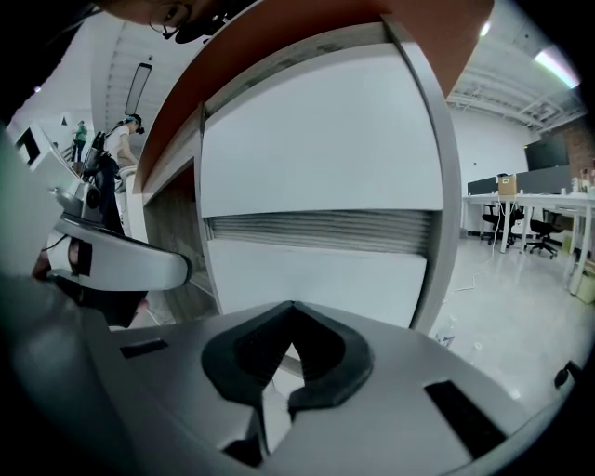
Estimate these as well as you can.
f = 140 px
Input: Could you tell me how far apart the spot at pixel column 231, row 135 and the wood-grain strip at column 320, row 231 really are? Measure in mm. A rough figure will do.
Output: Approximately 118 mm
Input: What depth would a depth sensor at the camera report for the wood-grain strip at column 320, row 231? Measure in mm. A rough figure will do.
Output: Approximately 100 mm
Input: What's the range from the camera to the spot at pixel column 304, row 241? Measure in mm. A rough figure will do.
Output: Approximately 108 mm
